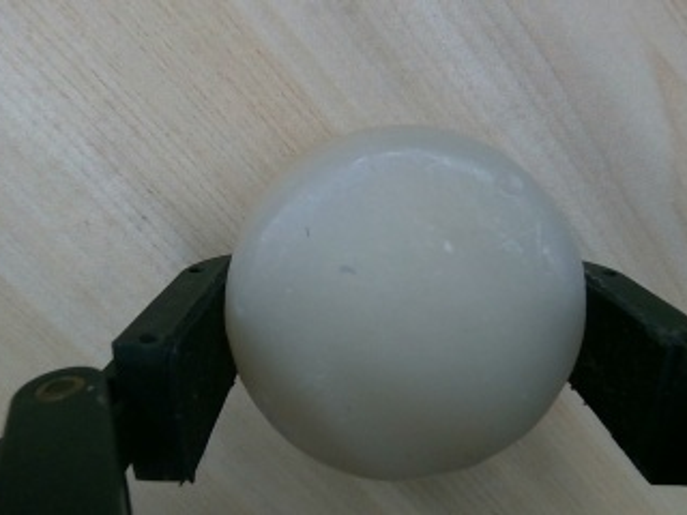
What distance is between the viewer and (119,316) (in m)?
0.12

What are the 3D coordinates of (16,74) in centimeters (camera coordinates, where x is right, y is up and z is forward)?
(-7.4, 4.1, 10.6)

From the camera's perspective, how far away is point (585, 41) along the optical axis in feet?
0.36

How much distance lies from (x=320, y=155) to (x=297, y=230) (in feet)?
0.04

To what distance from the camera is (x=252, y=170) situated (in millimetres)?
112

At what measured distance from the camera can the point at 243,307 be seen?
0.261 ft

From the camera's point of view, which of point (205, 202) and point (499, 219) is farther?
point (205, 202)

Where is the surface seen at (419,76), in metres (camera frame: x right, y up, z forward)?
(0.018, 0.043, 0.110)

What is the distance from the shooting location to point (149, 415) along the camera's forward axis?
0.219 feet

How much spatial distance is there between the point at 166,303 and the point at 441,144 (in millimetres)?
51

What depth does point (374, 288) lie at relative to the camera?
7.3 cm

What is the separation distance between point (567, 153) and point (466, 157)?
0.06 meters

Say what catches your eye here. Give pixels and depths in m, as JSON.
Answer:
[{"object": "white ball", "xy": [402, 299], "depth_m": 0.073}]

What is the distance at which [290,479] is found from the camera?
0.412 feet

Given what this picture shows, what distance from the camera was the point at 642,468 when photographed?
0.233 feet

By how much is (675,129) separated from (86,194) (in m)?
0.15
